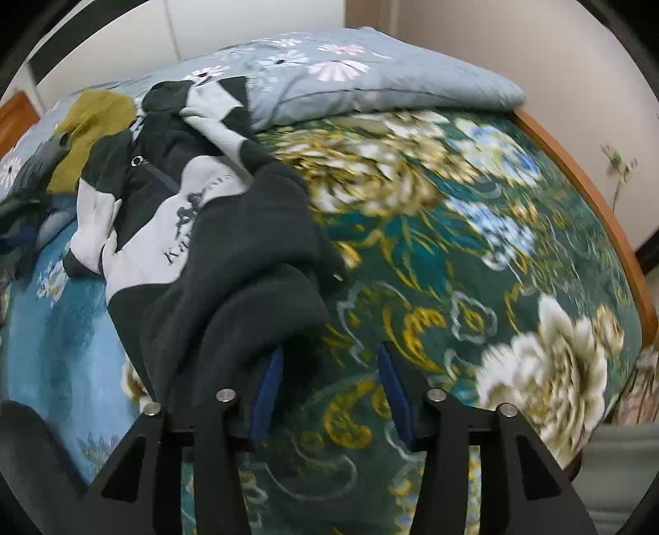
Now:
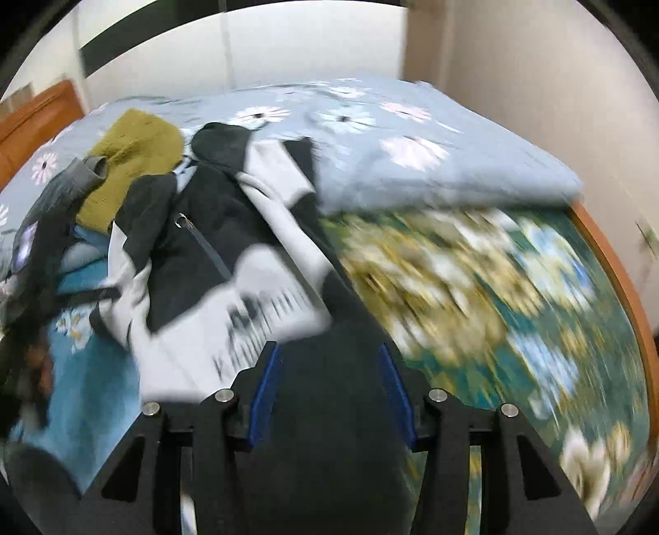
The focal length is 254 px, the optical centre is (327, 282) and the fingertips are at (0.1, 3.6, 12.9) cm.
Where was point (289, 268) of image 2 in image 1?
[224, 163]
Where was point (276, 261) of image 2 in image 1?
[213, 161]
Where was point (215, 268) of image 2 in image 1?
[165, 184]
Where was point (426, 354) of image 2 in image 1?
[349, 208]
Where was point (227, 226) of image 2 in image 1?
[173, 151]
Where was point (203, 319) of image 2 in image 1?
[155, 224]
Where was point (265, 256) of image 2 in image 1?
[205, 162]
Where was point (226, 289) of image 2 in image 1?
[175, 196]
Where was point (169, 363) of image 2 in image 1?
[127, 265]
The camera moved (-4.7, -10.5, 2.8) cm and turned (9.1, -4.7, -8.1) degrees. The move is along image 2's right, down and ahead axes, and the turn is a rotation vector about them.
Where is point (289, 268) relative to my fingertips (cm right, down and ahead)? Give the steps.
Same point in image 1: (224, 163)
Lens distortion: too large to triangulate
Depth ~ 28.8 cm
Right of the camera = (x - centre x) * depth / focal length = (289 - 327) * 28.8 / 254 = -4.3 cm
Down from the camera = (y - centre y) * depth / focal length = (268 - 282) * 28.8 / 254 = -1.6 cm
From the fingertips = (right, down, depth) - fingertips = (-4.3, -1.6, 28.8) - (0.1, 3.6, 12.9) = (-4.4, -5.2, 15.9) cm
If I closed now, would that point be between the fingertips? no
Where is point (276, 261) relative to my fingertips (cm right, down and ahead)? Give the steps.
Same point in image 1: (213, 161)
Lens distortion: too large to triangulate
Depth ~ 29.5 cm
Right of the camera ~ -6.1 cm
Down from the camera ~ -2.5 cm
From the fingertips = (right, down, depth) - fingertips = (-6.1, -2.5, 29.5) - (0.1, 3.6, 12.9) = (-6.2, -6.1, 16.6) cm
If I closed now, would that point be between the fingertips? no
